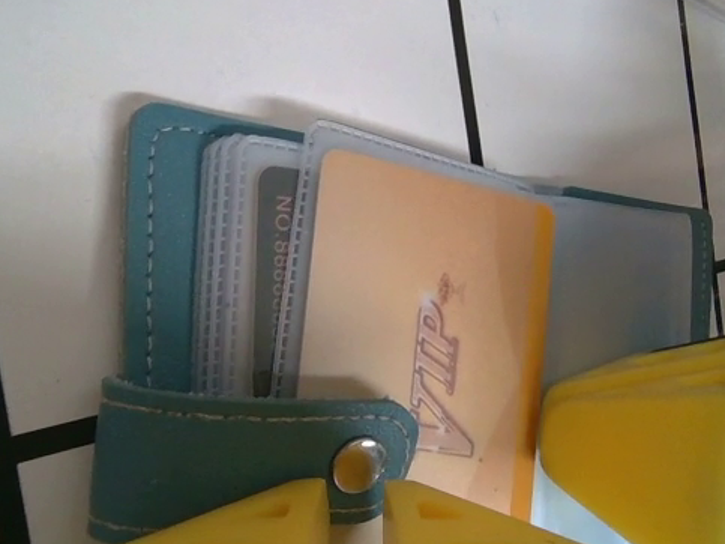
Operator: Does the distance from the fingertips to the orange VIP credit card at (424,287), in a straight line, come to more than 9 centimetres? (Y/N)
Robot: N.
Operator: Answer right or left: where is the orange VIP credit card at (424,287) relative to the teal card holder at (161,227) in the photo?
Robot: Right.
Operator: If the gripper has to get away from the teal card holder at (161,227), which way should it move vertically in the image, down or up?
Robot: Down.
